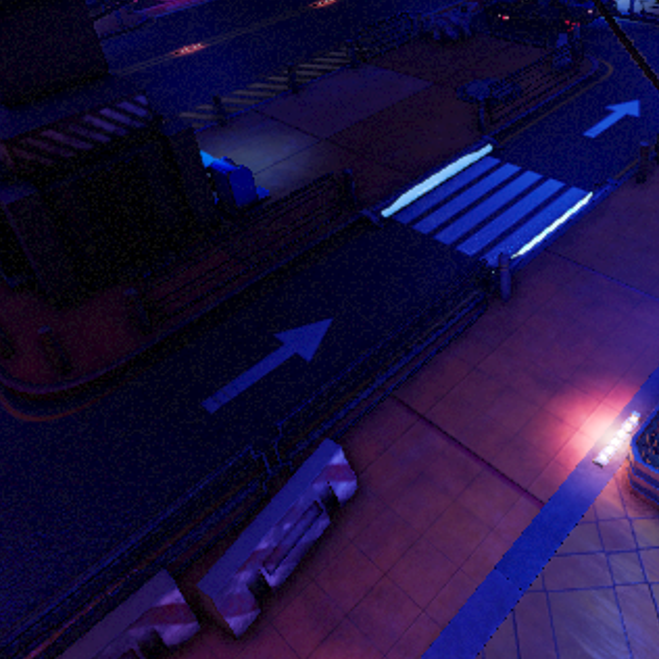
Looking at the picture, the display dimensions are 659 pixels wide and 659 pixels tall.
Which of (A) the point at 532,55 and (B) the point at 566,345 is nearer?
(B) the point at 566,345

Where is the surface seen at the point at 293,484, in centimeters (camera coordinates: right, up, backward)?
(-41, -204, -1002)

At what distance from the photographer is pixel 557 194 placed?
15.8m

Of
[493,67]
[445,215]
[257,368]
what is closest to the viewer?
[257,368]

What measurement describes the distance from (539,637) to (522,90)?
15182 mm

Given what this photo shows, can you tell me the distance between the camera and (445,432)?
11.2 meters

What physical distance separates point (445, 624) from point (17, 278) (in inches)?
477

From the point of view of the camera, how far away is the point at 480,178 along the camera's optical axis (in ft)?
55.4

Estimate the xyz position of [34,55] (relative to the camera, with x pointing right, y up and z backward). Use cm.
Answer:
(-580, 553, -1350)

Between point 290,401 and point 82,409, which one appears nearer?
point 290,401

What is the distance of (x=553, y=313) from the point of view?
12615 millimetres

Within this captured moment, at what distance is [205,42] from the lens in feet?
92.9

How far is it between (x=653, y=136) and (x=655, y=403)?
32.3 ft

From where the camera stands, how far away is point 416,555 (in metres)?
9.87

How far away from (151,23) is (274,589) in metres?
29.2

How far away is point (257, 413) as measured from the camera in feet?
41.1

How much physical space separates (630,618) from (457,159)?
11953 millimetres

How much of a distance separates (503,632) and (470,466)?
2.39 meters

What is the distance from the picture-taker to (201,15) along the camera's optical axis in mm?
31534

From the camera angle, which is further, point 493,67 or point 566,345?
point 493,67

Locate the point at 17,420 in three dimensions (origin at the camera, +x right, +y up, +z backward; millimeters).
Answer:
(-5432, -1434, -13526)

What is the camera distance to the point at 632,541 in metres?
9.32

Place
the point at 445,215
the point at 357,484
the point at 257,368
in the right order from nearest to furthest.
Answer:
1. the point at 357,484
2. the point at 257,368
3. the point at 445,215
